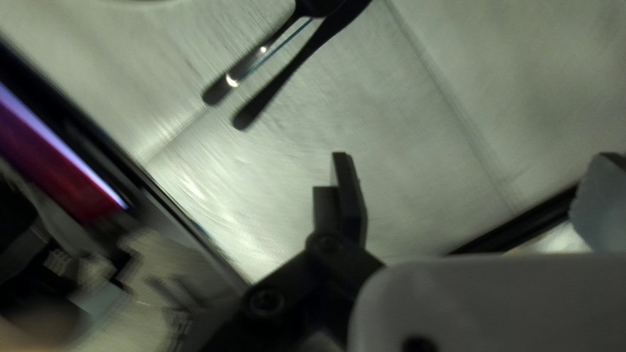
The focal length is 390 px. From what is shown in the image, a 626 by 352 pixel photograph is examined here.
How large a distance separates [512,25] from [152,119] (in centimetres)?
35.8

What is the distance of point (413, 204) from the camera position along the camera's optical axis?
448mm

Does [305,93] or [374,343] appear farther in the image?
[305,93]

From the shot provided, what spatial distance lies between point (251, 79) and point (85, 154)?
19.9cm

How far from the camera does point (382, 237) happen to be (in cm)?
47.0

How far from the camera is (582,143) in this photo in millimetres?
410

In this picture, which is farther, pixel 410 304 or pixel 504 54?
pixel 504 54

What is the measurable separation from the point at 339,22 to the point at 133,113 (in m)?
0.228

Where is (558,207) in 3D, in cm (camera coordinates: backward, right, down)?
(-42.8, 26.1, 3.3)

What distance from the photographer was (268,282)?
0.103m

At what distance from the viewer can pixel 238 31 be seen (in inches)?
14.37

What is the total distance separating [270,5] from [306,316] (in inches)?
12.47

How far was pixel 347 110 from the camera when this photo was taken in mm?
400

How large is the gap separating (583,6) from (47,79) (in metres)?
0.509

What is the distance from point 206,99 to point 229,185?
100 mm

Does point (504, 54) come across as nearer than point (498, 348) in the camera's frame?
No

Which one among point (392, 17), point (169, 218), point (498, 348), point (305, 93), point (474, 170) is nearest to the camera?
point (498, 348)

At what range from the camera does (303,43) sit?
1.214ft

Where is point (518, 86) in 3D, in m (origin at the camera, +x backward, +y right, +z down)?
(-0.384, 0.197, -0.086)

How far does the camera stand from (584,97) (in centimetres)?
38.8

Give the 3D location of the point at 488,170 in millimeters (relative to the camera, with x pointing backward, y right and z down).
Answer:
(-427, 187, -6)

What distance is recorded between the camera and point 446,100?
1.286ft

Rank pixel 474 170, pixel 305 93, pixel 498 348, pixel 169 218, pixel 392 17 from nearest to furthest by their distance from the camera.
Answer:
pixel 498 348 < pixel 392 17 < pixel 305 93 < pixel 474 170 < pixel 169 218
